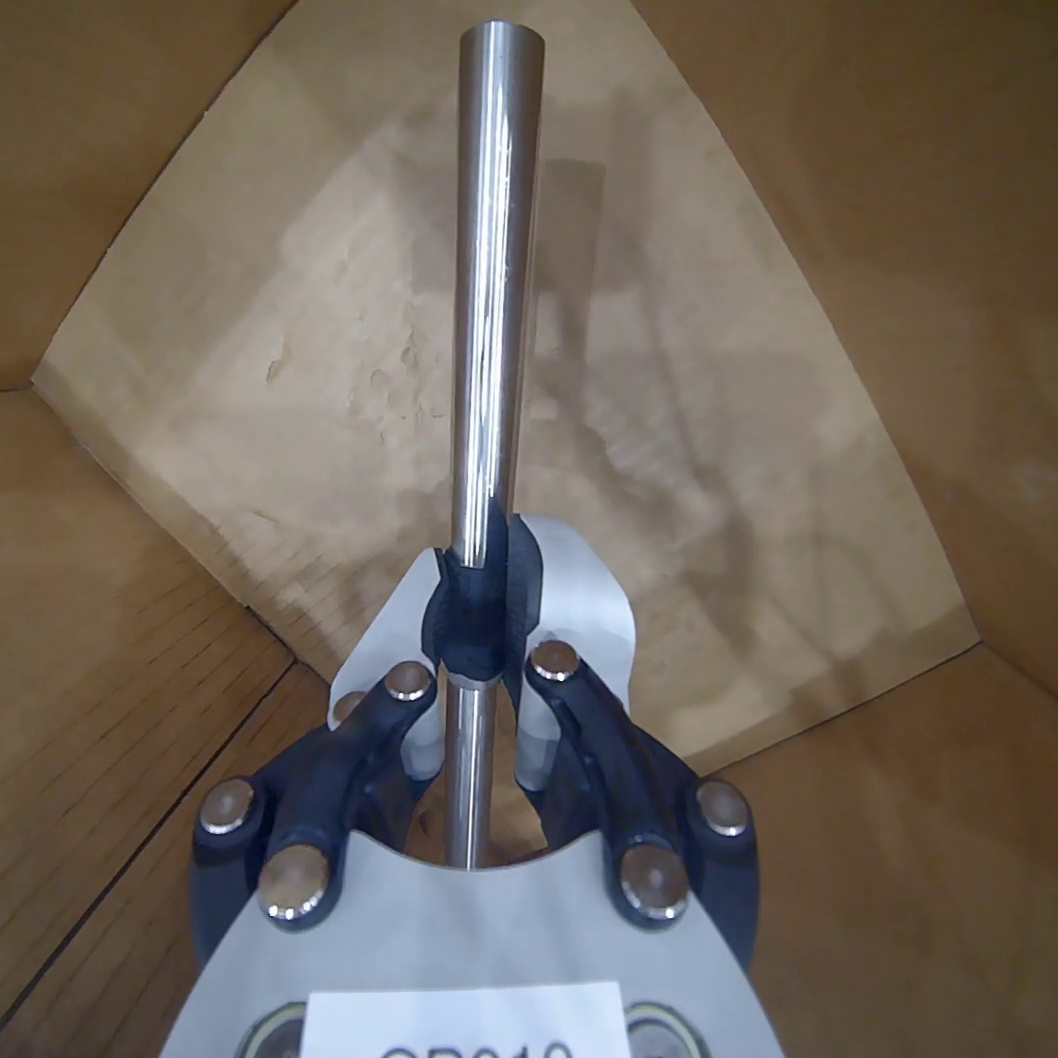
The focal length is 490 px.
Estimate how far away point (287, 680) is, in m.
0.195
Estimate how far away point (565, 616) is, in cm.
9.4
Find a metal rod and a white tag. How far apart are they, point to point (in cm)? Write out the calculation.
Metal rod: at (500, 56), depth ≈ 8.3 cm
White tag: at (540, 1019), depth ≈ 5.0 cm
Difference across the image ≈ 13.9 cm
Depth difference = 8.3 − 5.0 = 3.3 cm
Distance = √(difference across the image² + depth difference²) = √(13.9² + 3.3²) = 14.3 cm
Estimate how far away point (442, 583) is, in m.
0.112
